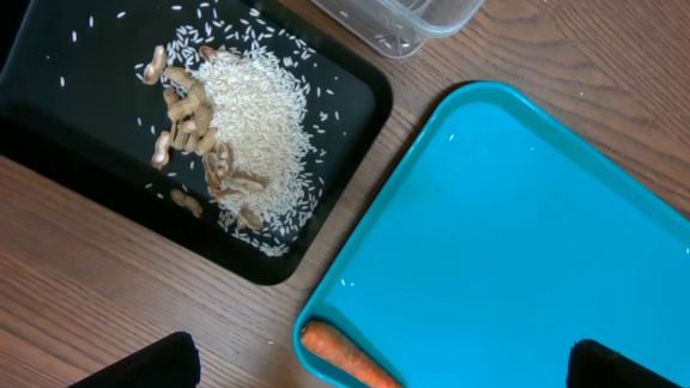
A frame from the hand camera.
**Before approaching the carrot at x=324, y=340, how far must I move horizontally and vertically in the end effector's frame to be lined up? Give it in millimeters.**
left: 52 millimetres; down: 173 millimetres

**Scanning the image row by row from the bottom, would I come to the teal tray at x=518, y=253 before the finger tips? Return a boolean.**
false

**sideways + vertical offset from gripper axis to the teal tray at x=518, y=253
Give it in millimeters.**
right: 122 millimetres; down: 114 millimetres

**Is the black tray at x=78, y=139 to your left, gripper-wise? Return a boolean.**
true

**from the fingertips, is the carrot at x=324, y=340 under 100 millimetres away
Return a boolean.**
false

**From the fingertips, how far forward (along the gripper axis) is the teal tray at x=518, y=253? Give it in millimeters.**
234 millimetres

